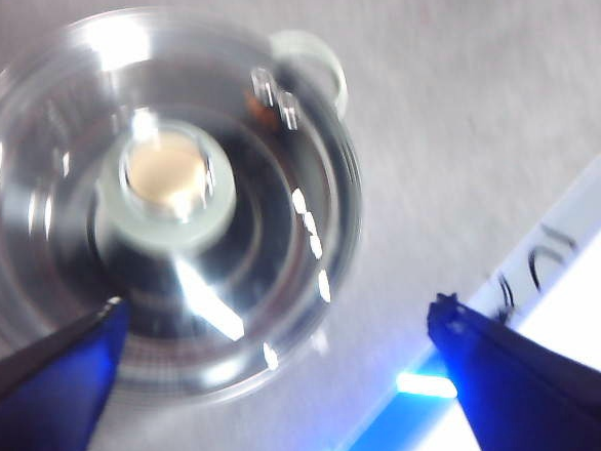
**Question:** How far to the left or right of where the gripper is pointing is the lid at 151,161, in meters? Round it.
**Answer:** Left: 0.07 meters

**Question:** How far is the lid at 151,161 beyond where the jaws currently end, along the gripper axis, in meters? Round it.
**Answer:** Approx. 0.12 meters

